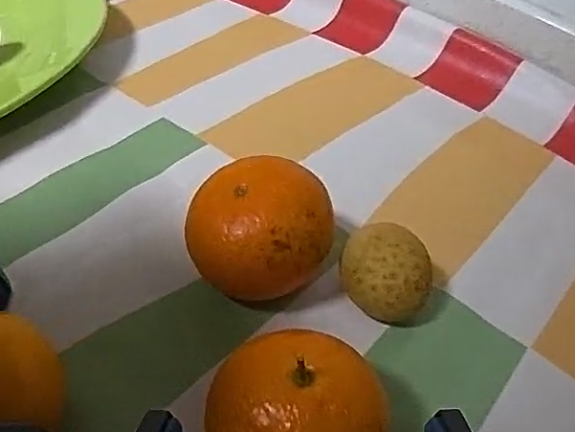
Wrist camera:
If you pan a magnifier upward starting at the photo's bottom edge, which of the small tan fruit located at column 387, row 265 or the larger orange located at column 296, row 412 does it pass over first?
the larger orange

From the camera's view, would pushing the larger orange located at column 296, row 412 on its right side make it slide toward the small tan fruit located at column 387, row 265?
no

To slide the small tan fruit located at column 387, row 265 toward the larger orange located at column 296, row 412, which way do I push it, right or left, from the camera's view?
left

